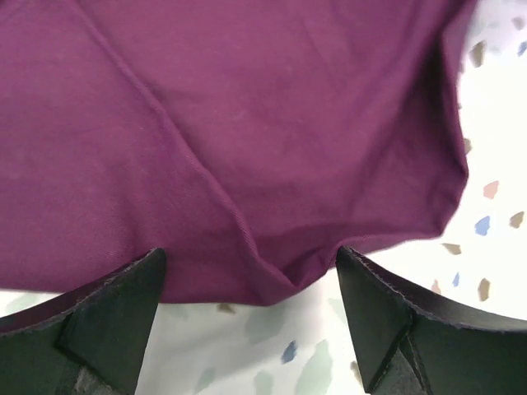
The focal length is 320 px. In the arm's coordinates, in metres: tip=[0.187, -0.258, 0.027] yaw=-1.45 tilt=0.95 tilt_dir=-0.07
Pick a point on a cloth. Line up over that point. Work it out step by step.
Cloth: pixel (245, 137)
Going straight down, the gripper lands at: (248, 252)
Offset right in the picture ≈ 0.000 m
Offset up in the picture ≈ 0.057 m
Picture right, in the arm's axes = (cos(yaw), sin(yaw)) = (cos(-1.45), sin(-1.45)) = (0.121, -0.993)
Picture up, in the arm's axes = (-sin(yaw), cos(yaw)) = (0.993, 0.121)
Move = offset right * picture right + offset up * picture up = 0.000 * (0.121, -0.993) + 0.057 * (0.993, 0.121) = (0.057, 0.007) m
Target = tip + move = (0.187, -0.258) + (0.057, 0.007) = (0.244, -0.251) m
Length of the move = sqrt(0.057^2 + 0.007^2) = 0.057 m
Lined up to begin with (within 0.02 m)? 0.057 >= 0.02, so no
